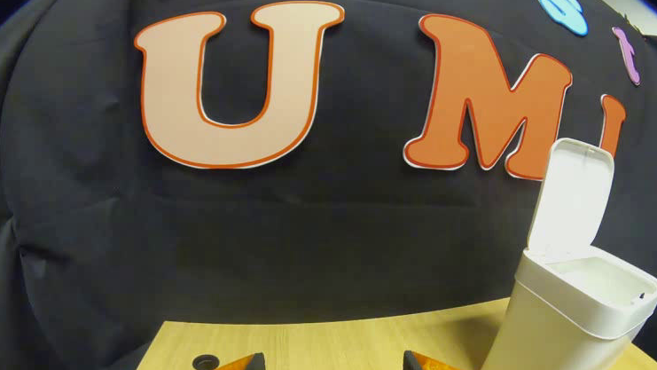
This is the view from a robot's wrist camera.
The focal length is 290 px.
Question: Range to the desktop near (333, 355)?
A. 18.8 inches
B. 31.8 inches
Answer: A

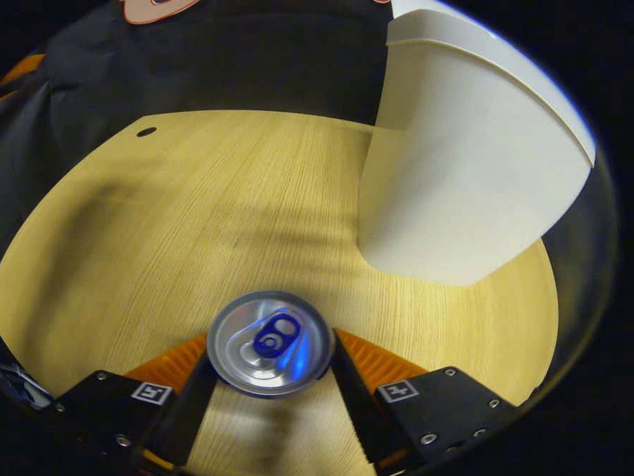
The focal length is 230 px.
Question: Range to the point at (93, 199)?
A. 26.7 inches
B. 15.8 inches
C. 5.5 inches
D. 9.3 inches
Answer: D

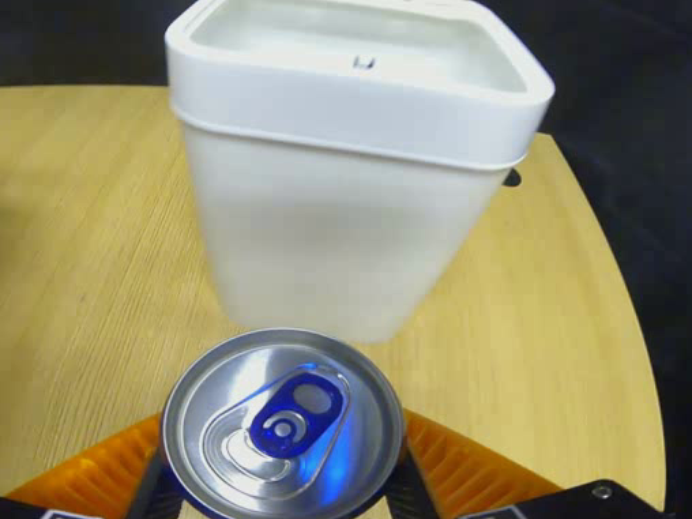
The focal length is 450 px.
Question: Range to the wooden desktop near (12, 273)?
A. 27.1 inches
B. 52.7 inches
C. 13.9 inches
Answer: C

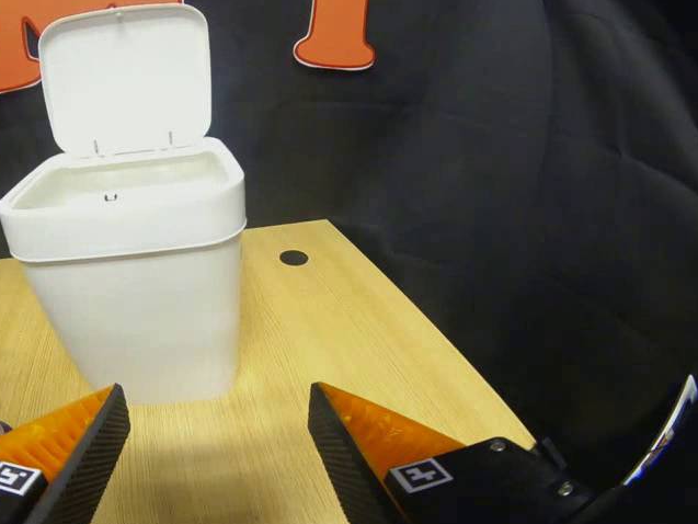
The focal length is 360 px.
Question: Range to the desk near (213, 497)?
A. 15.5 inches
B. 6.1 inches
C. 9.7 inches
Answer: C

